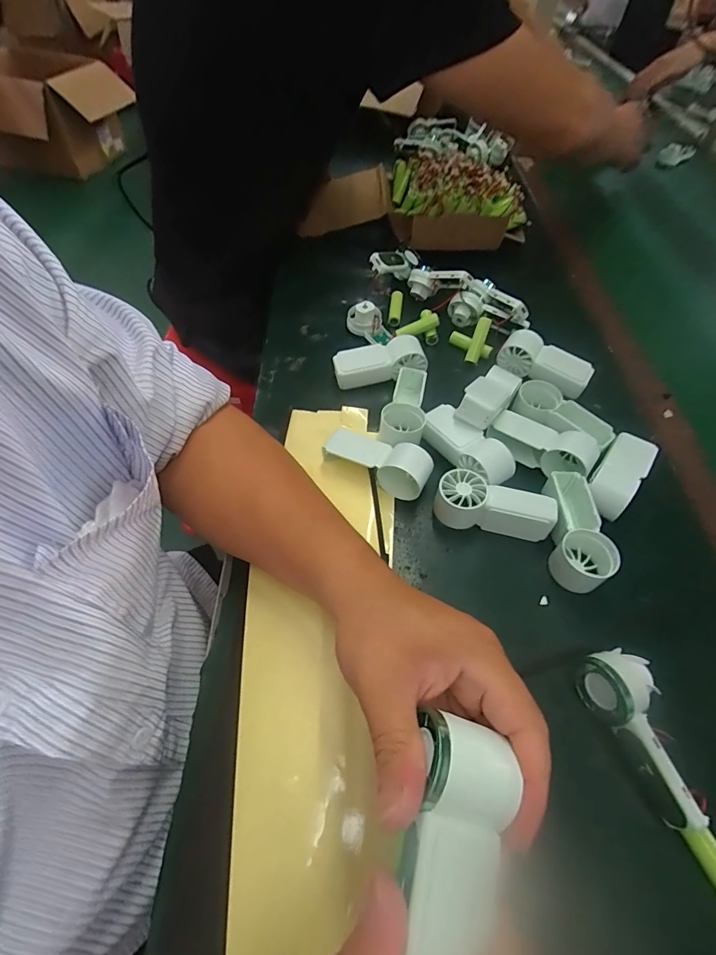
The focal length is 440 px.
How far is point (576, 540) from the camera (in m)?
0.329
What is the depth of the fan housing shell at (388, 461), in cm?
37.9
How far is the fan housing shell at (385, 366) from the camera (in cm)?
44.7
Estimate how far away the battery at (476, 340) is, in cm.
47.8
